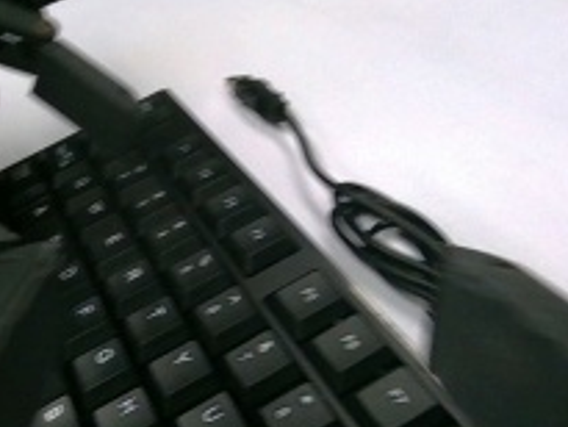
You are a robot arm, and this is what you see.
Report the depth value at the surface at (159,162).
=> Close to 23.0 centimeters.
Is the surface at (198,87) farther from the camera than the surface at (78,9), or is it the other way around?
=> My answer is the surface at (78,9).
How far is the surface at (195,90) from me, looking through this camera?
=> 29.7 centimeters.
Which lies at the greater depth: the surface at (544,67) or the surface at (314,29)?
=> The surface at (314,29).
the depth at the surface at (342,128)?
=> Estimated at 26.1 centimeters.
